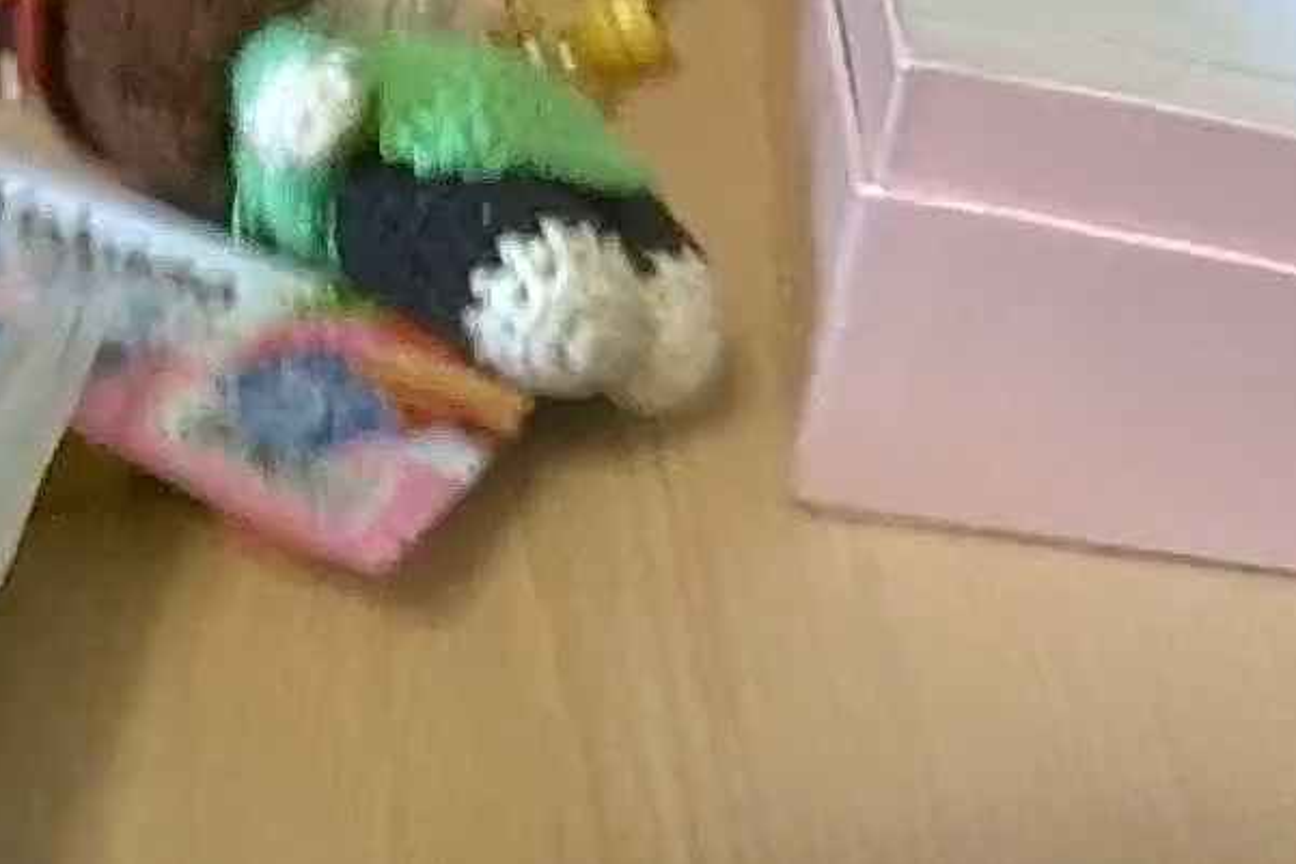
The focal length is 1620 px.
Which side of the frame should the arm head for if it wants to avoid the green toy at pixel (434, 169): right or left? right
Within the frame, could more equal-width items be lined up side by side to the right of the pink box at pixel (1284, 199) than to its left? no
